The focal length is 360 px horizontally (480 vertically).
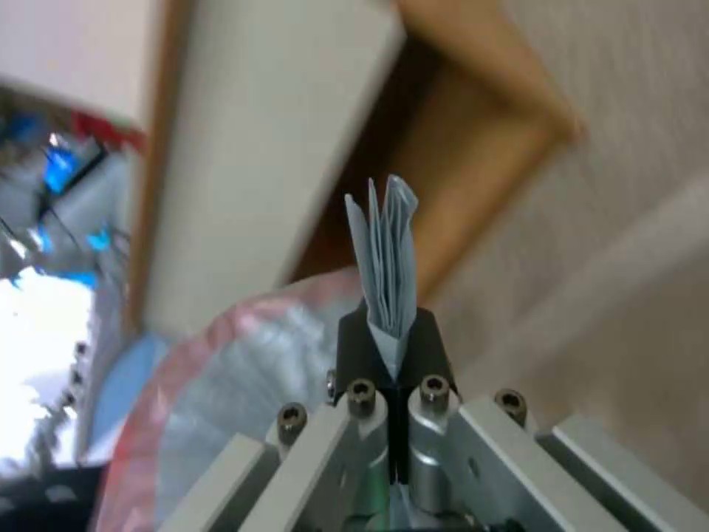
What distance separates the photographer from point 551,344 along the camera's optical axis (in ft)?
1.434

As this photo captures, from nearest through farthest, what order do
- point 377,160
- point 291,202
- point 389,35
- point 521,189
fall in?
point 389,35 < point 291,202 < point 521,189 < point 377,160

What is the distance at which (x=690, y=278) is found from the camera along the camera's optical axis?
337 millimetres

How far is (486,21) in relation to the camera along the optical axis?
45.2 centimetres

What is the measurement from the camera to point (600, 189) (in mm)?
410

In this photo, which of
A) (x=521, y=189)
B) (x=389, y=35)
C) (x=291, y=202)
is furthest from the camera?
(x=521, y=189)

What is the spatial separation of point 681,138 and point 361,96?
32.0cm

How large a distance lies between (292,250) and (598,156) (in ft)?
1.220

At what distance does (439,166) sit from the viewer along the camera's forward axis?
1.742 feet

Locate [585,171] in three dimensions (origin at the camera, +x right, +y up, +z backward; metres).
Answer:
(0.276, 0.089, -0.426)

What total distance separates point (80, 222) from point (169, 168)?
1423 millimetres

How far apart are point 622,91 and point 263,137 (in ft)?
1.303

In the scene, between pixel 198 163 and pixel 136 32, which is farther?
pixel 136 32

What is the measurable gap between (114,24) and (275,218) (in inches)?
15.79

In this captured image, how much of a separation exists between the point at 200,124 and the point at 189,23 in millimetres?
67

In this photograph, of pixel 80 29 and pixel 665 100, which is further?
pixel 80 29

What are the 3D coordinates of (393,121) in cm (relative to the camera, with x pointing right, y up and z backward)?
(6.8, 19.5, -63.1)

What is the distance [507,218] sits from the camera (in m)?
0.507

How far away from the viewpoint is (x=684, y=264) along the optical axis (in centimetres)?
34.1

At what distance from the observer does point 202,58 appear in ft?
0.919

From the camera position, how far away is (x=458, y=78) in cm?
51.8

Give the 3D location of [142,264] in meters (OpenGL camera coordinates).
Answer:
(-0.226, 0.004, -0.381)

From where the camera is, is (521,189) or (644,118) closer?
(644,118)
